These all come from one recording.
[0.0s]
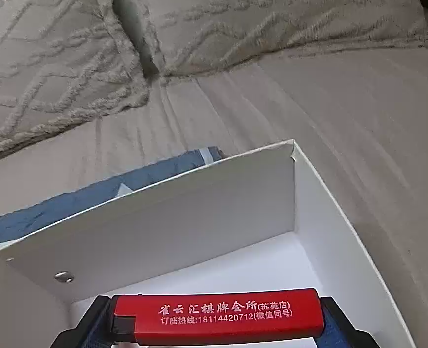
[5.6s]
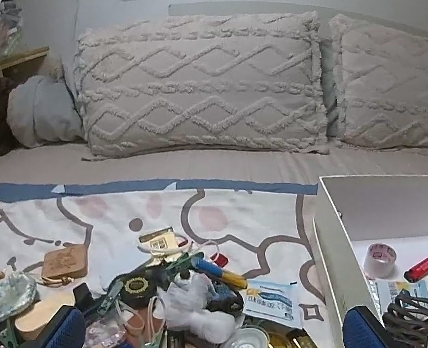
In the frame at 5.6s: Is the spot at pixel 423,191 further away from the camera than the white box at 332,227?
Yes.

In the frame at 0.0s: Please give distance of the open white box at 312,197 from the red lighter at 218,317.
~13.3 cm.

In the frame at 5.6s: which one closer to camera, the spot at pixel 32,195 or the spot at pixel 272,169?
The spot at pixel 32,195.

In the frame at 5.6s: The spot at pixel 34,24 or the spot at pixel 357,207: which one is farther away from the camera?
The spot at pixel 34,24.

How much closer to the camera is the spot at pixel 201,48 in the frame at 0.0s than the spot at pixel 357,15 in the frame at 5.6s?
48.2 cm.

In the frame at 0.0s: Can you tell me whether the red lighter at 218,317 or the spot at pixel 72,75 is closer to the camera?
The red lighter at 218,317.

